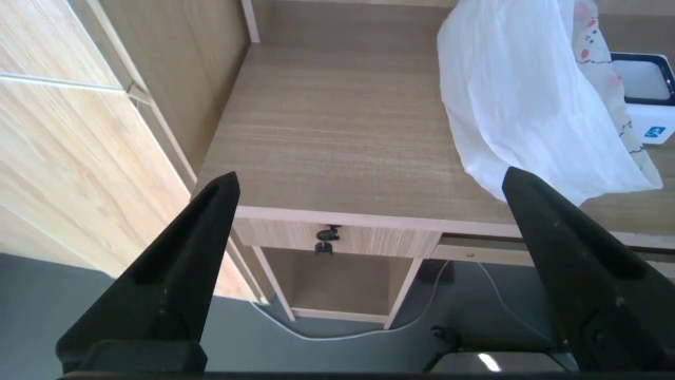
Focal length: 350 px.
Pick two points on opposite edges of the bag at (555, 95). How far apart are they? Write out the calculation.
Real size ≈ 21.8 cm
Edges: (452, 134), (615, 73)
Size in pixels = sqrt((615 - 452)^2 + (134 - 73)^2) = 174 px
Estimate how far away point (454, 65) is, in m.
0.460
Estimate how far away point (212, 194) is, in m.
0.112
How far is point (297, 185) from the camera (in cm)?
42.3
